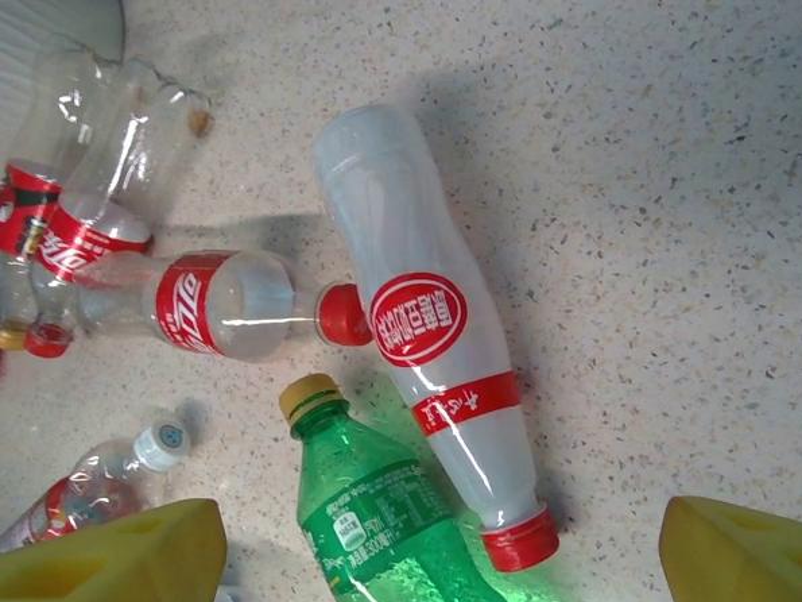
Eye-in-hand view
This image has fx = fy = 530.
* **the green bottle left/right of gripper:** Left
* **TCP lateral offset to the red cap:** 3.3 cm right
* **hand-cam up/down offset from the gripper axis to the green bottle:** 9.5 cm down
